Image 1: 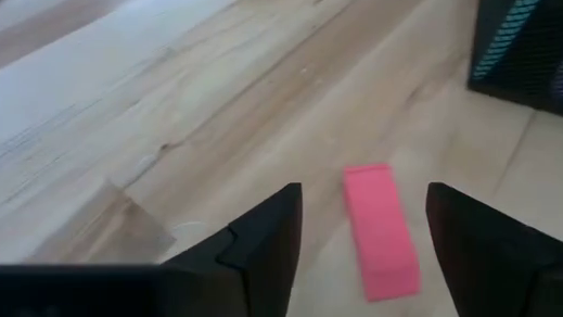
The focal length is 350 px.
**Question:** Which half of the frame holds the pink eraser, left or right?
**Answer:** right

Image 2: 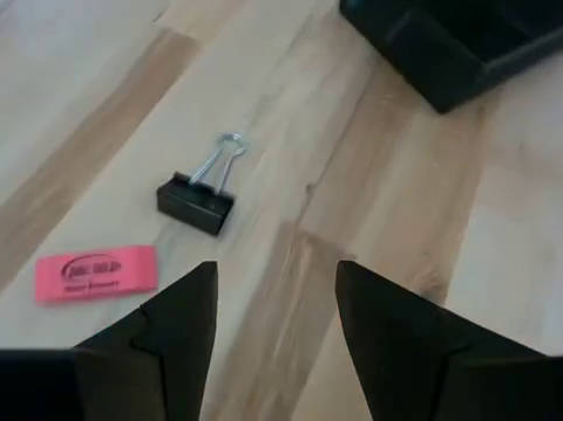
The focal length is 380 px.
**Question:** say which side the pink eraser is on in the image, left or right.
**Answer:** left

